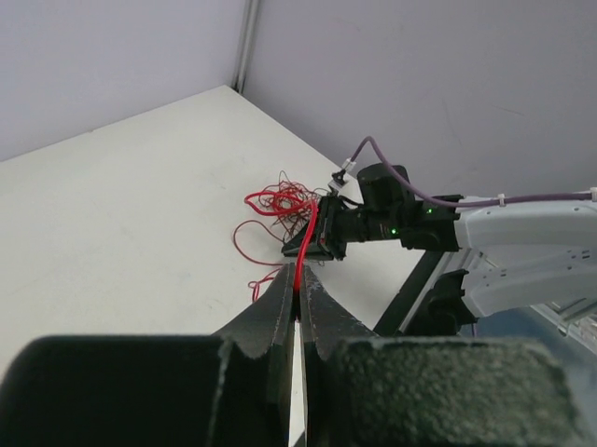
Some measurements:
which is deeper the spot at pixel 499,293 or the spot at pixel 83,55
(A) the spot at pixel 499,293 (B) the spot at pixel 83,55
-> (B) the spot at pixel 83,55
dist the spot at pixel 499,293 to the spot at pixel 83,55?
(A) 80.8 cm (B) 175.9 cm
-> (A) 80.8 cm
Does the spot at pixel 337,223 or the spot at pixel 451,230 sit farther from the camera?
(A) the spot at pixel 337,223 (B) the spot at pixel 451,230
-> (A) the spot at pixel 337,223
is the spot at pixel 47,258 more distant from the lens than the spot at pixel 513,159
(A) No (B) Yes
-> (A) No
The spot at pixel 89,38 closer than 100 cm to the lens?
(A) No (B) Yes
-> (B) Yes
